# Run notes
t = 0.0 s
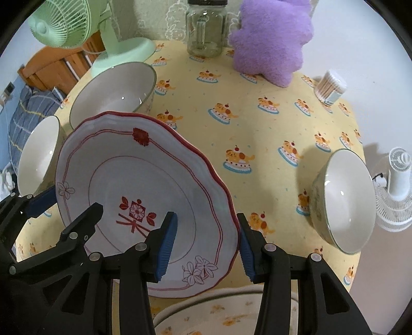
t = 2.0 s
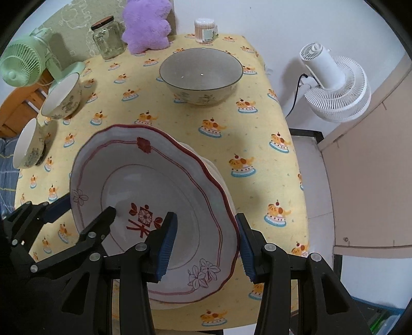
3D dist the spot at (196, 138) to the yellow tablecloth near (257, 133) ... 10.1 cm
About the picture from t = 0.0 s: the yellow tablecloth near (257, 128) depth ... 21.4 cm
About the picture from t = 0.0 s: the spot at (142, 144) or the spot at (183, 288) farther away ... The spot at (183, 288)
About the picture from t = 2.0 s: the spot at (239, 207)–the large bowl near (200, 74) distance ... 23.0 cm
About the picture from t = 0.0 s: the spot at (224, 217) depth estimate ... 10.0 cm
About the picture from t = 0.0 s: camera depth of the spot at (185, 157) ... 8.9 cm
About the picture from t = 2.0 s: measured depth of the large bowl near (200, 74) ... 24.1 cm
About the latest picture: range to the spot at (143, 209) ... 14.0 cm
